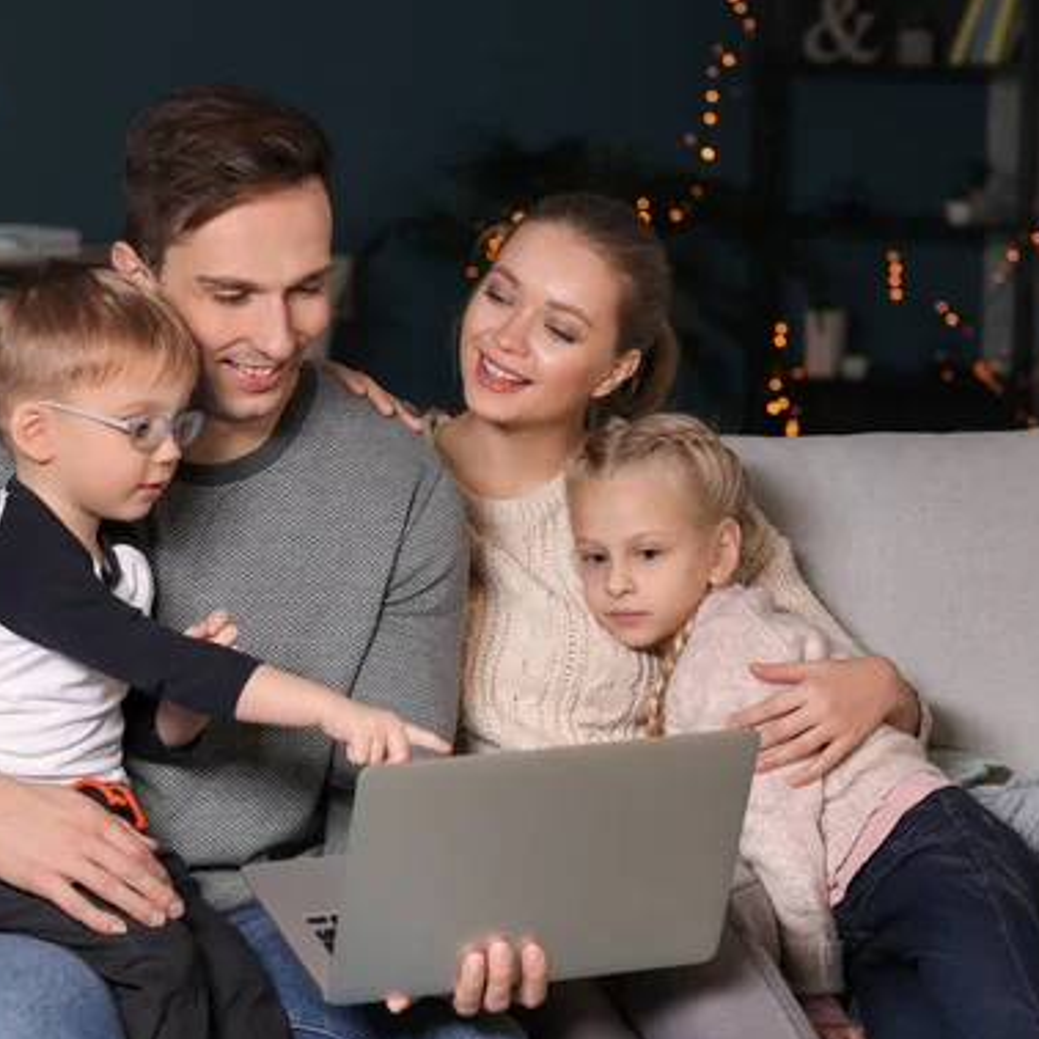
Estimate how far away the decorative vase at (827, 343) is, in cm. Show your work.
Edges: (824, 307), (824, 379)
True size ≈ 18.6 cm
Size in the image = 379 − 307 = 72 px
Focal length ≈ 2240 px
Depth = focal length × true size ÷ size in the image = 2240 × 18.6 ÷ 72 = 578.7 cm
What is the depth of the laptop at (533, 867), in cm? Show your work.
Edges: (247, 883), (741, 835)
True size ≈ 35.7 cm
Size in the image = √((741 − 247)² + (883 − 835)²) = 496 px
Depth = focal length × true size ÷ size in the image = 2240 × 35.7 ÷ 496 = 161.2 cm
